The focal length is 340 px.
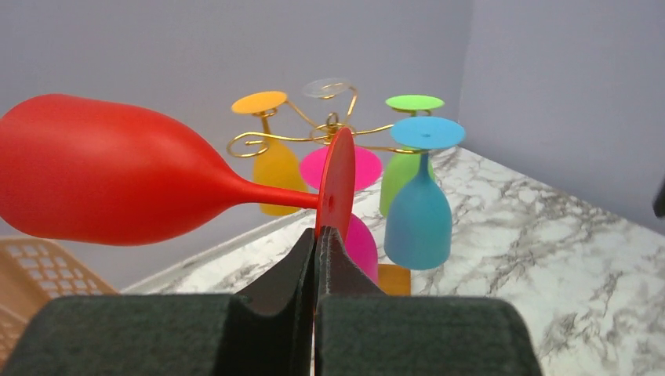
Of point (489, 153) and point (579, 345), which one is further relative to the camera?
point (489, 153)

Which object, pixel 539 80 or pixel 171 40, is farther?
pixel 539 80

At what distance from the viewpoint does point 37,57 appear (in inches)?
17.70

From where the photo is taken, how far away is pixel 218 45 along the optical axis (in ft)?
1.849

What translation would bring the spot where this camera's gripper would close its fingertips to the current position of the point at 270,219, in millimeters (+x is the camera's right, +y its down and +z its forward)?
(-145, 46, 649)

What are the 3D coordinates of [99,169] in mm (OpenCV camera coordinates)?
(-108, -10, 154)

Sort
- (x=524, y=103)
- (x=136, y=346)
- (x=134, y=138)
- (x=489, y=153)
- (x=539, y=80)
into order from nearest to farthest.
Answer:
(x=136, y=346) < (x=134, y=138) < (x=539, y=80) < (x=524, y=103) < (x=489, y=153)

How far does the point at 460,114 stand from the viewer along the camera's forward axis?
39.84 inches

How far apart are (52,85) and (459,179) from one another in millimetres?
821

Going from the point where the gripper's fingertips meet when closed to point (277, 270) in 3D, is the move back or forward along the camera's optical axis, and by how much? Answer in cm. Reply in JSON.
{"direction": "back", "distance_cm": 5.5}

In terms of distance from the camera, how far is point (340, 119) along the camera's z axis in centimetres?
77.9

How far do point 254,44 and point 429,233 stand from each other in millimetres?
447

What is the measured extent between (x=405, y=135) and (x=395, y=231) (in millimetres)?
117

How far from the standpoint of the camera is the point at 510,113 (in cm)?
87.6

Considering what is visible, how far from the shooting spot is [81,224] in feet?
0.528

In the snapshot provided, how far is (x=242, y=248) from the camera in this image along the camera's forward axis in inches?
28.81

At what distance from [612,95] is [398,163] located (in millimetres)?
520

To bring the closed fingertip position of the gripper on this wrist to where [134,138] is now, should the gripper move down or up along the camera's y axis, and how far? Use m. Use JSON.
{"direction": "up", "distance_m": 0.044}

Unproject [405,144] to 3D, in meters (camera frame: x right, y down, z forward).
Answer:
(0.069, -0.047, 0.338)

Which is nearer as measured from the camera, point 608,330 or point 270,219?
point 608,330

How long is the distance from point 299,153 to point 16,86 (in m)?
0.466

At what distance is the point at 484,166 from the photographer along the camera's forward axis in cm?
90.0

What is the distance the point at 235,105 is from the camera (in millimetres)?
457

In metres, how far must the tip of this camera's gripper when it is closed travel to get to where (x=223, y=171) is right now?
0.062

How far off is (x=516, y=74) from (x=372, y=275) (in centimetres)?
70.7

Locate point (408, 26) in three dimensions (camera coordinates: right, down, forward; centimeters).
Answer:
(16.4, -37.5, 76.3)

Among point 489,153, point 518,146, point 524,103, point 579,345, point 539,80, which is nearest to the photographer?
point 579,345
